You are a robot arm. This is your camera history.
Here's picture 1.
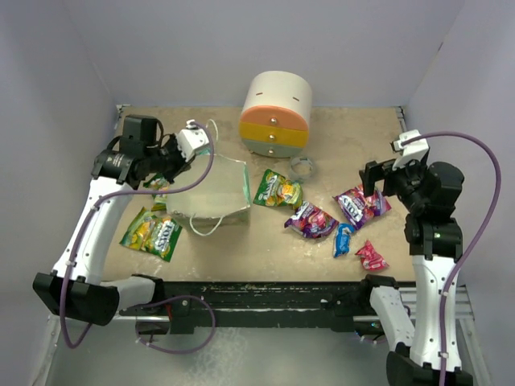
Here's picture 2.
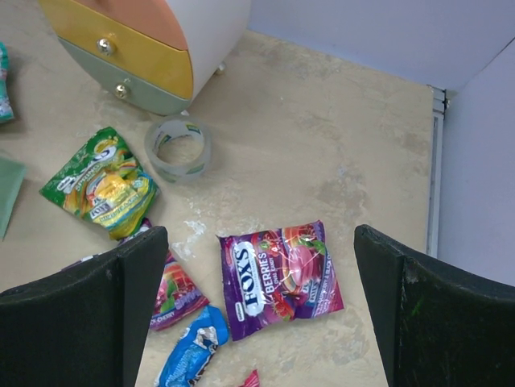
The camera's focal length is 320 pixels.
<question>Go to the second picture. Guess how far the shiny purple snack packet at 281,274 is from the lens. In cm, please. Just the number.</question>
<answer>40.5</answer>
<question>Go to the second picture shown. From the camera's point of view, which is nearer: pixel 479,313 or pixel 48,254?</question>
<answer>pixel 479,313</answer>
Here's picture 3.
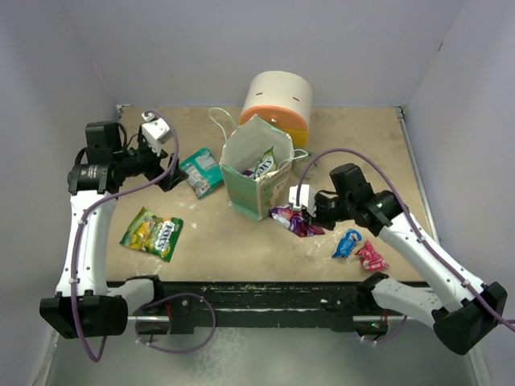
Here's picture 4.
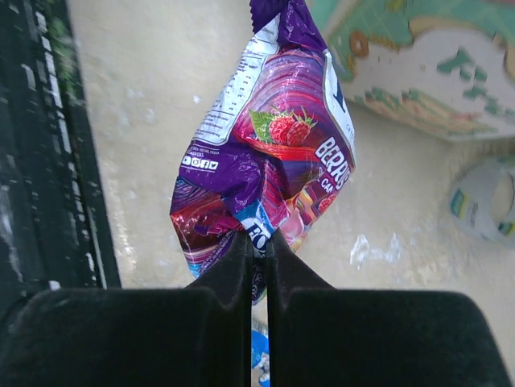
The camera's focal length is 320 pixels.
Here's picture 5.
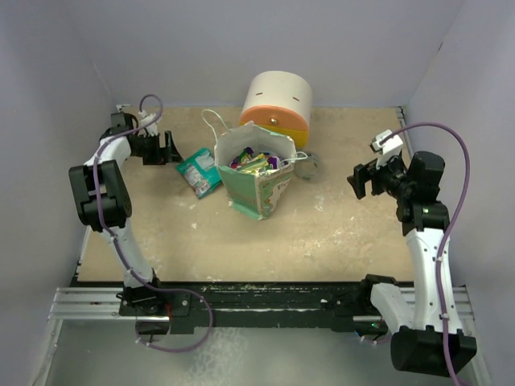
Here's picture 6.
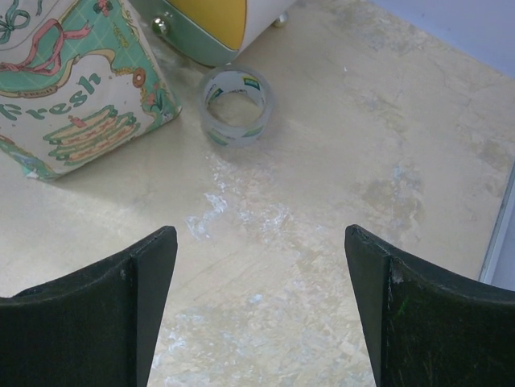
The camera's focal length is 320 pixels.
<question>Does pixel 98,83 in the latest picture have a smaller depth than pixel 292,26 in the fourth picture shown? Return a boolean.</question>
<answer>false</answer>
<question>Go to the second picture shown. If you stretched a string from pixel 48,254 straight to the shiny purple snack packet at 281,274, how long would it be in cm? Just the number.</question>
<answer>31.3</answer>
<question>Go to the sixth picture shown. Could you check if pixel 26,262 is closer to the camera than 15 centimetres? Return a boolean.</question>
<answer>false</answer>
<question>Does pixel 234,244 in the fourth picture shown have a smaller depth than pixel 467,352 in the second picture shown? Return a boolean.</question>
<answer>false</answer>
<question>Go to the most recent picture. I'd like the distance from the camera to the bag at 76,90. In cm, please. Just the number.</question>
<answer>25.3</answer>
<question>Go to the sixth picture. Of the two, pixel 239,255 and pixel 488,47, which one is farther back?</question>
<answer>pixel 488,47</answer>
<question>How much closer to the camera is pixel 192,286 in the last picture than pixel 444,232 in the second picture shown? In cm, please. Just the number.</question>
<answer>16.7</answer>
